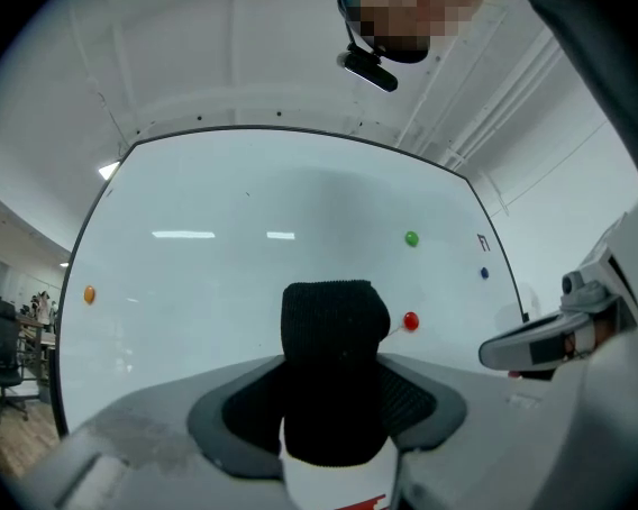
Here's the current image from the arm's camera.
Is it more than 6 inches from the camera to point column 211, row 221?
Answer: Yes.
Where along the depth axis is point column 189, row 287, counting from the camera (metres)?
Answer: Maybe 0.206 metres.
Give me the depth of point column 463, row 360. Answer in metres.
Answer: That's 0.230 metres.
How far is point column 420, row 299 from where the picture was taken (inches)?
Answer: 10.4 inches, roughly.
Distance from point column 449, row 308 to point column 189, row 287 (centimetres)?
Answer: The distance is about 44.8 centimetres.
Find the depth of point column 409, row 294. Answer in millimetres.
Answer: Looks like 263 millimetres.
